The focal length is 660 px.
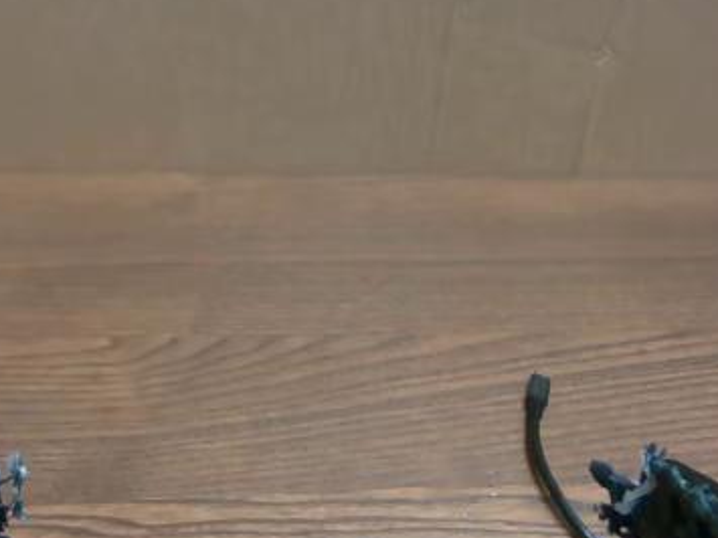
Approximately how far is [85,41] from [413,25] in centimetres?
27.9

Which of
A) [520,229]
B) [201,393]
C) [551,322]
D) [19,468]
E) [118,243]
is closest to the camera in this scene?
[19,468]

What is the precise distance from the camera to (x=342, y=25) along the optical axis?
1.833 ft

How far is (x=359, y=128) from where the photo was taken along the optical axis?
1.990 ft

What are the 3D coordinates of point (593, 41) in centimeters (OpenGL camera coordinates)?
(21.0, 20.5, -59.5)

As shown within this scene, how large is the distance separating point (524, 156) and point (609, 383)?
12.25 inches

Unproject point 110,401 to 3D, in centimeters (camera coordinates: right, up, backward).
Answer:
(-13.2, -7.0, -34.4)

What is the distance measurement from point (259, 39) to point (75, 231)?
0.223m

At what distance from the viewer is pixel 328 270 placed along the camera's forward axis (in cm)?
47.2

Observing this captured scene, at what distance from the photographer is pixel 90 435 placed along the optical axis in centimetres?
32.2

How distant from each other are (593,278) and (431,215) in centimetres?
14.1

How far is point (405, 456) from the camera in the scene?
1.071ft

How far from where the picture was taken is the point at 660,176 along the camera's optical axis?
0.662 meters

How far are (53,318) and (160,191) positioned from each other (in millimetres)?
193

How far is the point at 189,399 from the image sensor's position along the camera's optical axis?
0.348 m

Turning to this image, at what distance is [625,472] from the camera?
32.9 cm

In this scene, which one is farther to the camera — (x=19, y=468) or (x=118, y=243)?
(x=118, y=243)

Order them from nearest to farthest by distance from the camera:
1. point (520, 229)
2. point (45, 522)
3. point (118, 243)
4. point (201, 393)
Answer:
point (45, 522), point (201, 393), point (118, 243), point (520, 229)

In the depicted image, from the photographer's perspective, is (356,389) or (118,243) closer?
(356,389)

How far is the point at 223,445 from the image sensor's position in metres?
0.323

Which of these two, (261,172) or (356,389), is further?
(261,172)

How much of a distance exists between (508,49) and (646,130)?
0.167 meters

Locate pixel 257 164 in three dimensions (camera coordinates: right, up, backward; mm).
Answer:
(-95, 98, -611)
